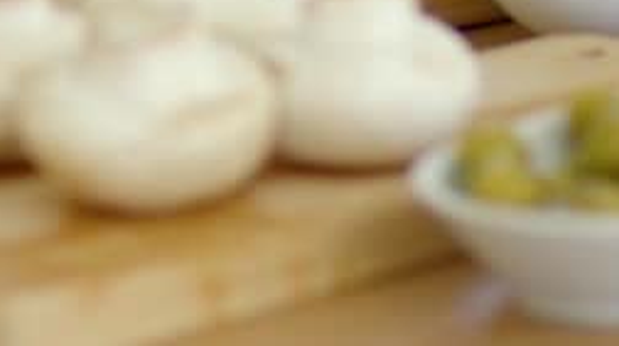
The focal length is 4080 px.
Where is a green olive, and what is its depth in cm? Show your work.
Position in the image: (497, 168)
Edge pixels: (465, 136), (534, 202)
Size in the image = √((534 - 465)² + (202 - 136)²) = 95 px
Real size ≈ 2.0 cm
Depth = focal length · real size / size in the image = 4080 · 2.0 / 95 = 85.9 cm
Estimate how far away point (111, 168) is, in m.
0.838
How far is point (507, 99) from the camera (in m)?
0.927
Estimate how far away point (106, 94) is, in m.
0.840
